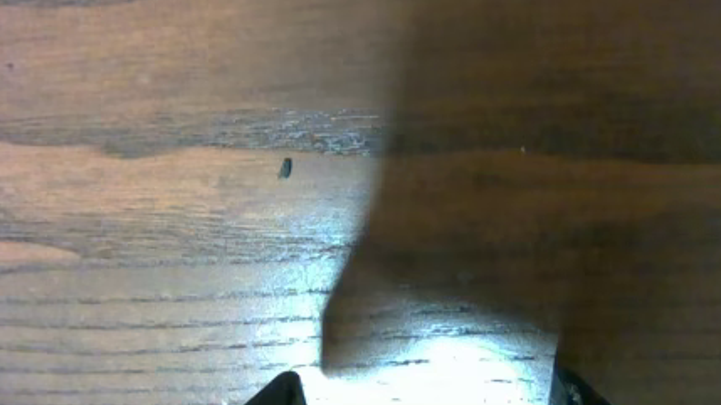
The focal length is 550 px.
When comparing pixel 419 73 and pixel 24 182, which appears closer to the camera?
pixel 419 73

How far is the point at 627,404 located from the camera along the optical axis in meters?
0.090

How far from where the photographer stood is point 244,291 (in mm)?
106

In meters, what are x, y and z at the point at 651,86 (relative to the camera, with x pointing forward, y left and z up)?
(0.076, -0.043, 0.017)

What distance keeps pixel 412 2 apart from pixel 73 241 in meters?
0.081

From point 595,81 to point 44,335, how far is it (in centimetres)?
12.1

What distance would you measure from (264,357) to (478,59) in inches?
2.71

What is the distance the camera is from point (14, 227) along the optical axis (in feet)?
0.384

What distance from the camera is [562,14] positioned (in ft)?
0.254

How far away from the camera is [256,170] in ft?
0.322

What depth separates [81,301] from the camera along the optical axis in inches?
4.63

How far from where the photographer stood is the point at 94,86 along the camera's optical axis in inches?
4.04

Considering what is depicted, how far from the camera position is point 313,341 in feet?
0.343

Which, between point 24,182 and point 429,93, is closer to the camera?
point 429,93

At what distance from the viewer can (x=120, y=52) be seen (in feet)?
0.326

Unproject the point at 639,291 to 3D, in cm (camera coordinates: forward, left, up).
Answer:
(8.4, -4.6, -1.5)

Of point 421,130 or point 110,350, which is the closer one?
point 421,130

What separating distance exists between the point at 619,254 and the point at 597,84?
0.090 feet

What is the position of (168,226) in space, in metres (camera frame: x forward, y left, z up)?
(0.106, 0.035, -0.005)

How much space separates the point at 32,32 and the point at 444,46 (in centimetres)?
7.3

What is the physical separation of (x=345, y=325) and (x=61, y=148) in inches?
2.47
